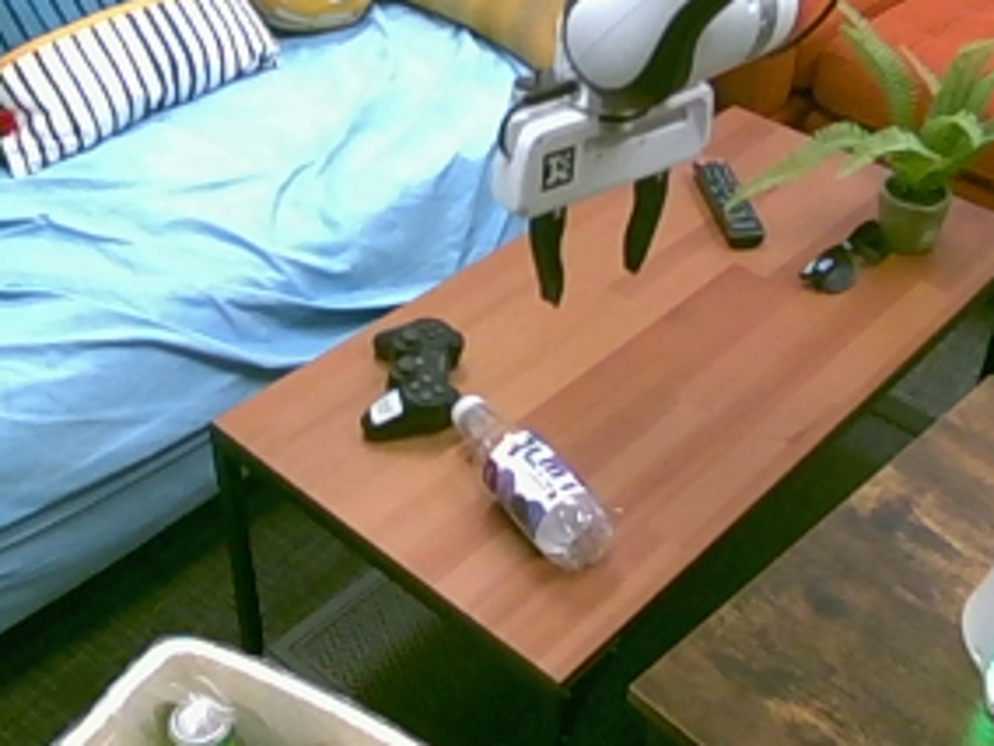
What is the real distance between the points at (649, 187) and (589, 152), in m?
0.090
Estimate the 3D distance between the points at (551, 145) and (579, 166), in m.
0.039
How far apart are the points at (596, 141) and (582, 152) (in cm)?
1.4
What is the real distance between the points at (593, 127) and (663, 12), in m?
0.204
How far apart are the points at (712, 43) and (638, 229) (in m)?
0.287
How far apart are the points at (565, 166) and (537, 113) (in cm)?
4.8
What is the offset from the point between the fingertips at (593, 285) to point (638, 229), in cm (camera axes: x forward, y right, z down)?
-0.6, 3.7, -4.6
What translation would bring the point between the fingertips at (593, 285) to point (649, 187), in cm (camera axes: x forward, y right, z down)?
-2.9, 4.3, -8.0
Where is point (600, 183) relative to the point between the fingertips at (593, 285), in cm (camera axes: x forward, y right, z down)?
-7.8, -0.1, -8.0
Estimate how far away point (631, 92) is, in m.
0.881
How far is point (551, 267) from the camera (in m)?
1.101
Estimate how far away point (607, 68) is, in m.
0.879
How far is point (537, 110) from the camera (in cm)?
102.3
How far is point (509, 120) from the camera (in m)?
1.009
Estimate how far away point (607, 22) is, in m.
0.870
